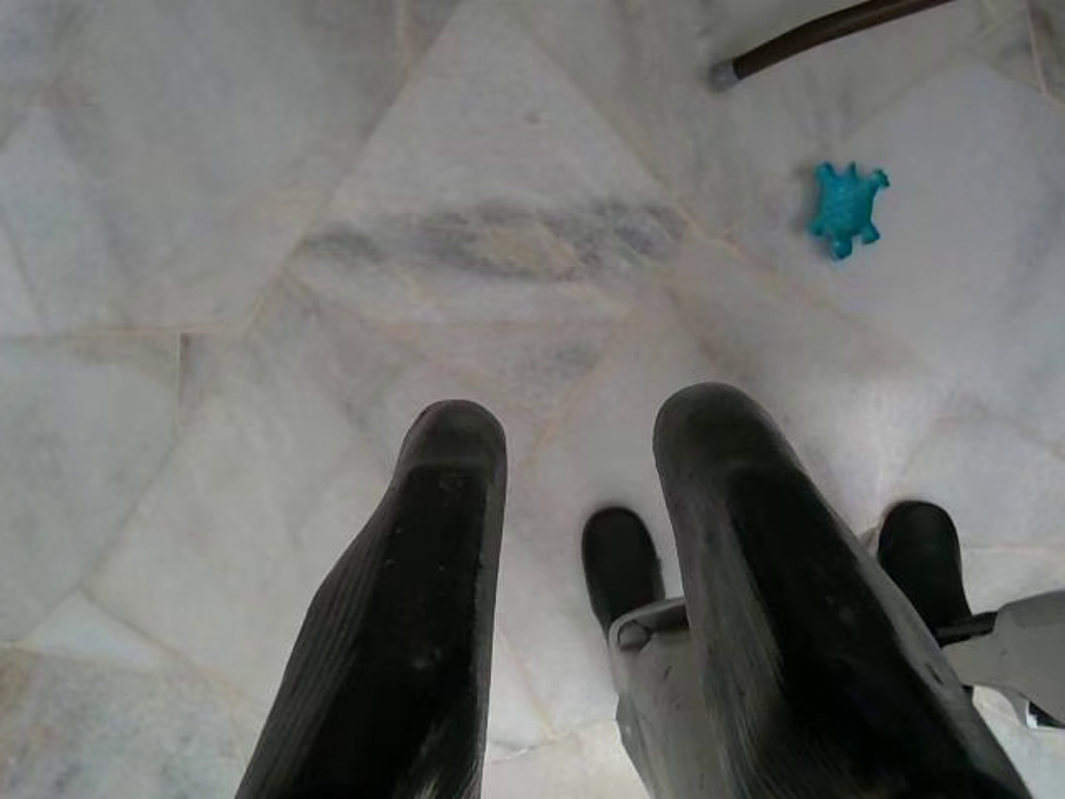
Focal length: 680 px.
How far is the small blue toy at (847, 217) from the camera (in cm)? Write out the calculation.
Real size: about 9.1 cm
Edge pixels: (842, 259), (854, 163)
Apparent size = sqrt((854 - 842)^2 + (259 - 163)^2) = 97 px
Distance from the camera = focal length * real size / apparent size = 680 * 9.1 / 97 = 63.8 cm
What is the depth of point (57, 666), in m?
0.660
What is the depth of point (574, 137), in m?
0.659
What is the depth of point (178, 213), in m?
0.677
